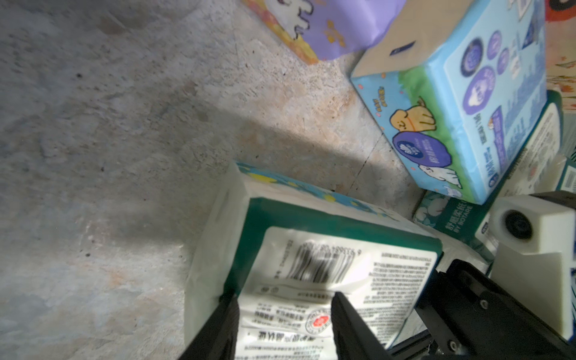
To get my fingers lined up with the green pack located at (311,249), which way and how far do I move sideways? 1.2 centimetres to the right to line up with the green pack located at (311,249).
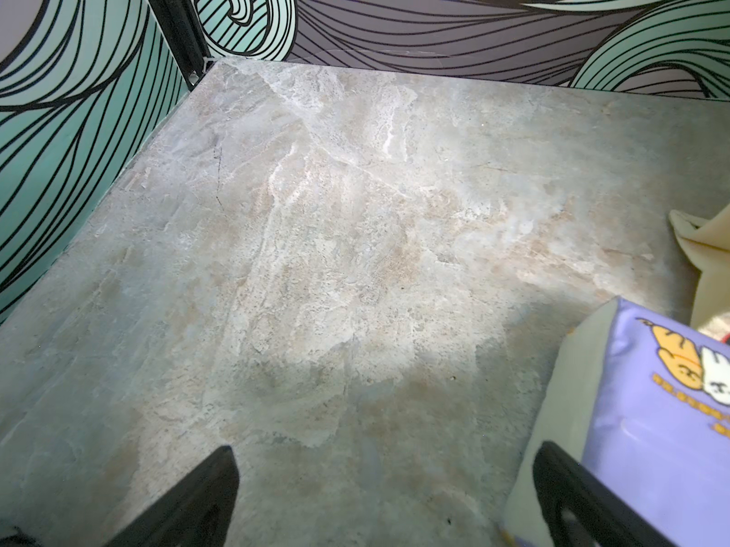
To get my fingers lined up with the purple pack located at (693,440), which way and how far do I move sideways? 9.8 centimetres to the right to line up with the purple pack located at (693,440).
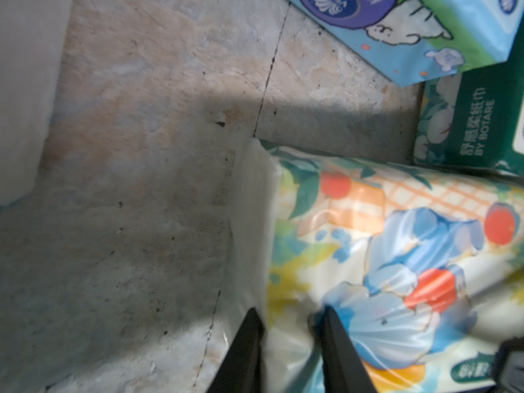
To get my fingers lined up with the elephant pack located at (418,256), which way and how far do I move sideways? 4.9 centimetres to the right to line up with the elephant pack located at (418,256).
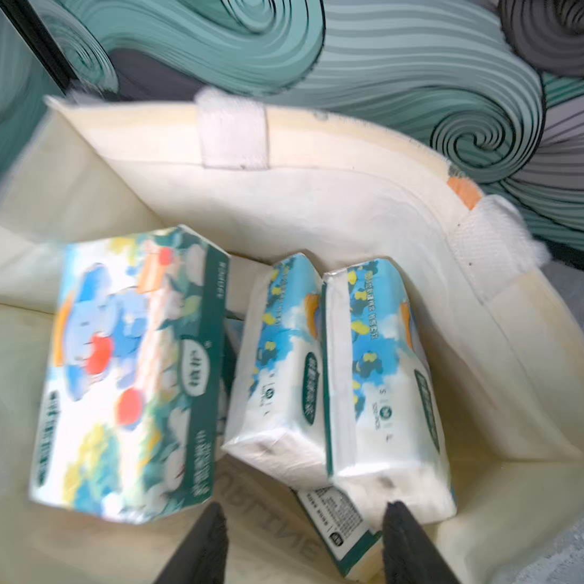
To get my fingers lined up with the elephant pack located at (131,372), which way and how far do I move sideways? 8.6 centimetres to the left to line up with the elephant pack located at (131,372).
